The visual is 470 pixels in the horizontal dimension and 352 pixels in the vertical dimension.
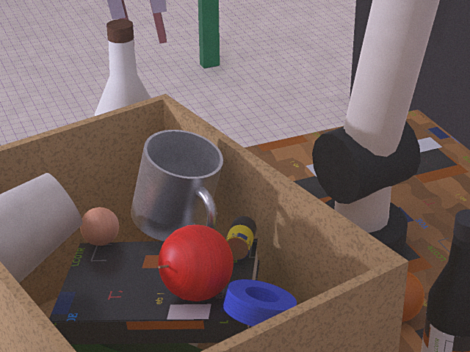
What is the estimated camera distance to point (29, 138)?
3.362ft

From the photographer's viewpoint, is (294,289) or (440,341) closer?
(440,341)

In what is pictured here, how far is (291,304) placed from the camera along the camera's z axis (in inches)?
33.46

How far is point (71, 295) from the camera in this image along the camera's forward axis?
3.020 feet

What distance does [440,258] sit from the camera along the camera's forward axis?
120.4 cm

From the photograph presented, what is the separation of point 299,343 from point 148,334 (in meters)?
0.163

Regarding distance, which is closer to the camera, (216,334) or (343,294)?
(343,294)

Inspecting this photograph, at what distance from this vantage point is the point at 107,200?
111.7 centimetres

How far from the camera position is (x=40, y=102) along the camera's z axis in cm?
312.3

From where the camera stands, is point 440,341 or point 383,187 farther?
point 383,187

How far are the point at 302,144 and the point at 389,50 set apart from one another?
430mm

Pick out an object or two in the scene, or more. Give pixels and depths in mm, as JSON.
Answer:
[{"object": "battery", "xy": [241, 237], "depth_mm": 927}, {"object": "book", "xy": [139, 299], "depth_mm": 905}]

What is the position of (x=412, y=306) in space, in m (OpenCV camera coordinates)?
(0.199, 0.146, 1.070)

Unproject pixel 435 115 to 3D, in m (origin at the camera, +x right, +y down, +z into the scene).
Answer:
(0.456, -0.138, 2.176)

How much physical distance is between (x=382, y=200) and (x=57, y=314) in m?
0.457

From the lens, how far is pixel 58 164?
105.3 centimetres

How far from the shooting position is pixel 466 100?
2047mm

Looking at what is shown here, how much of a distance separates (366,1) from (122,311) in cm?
162.7
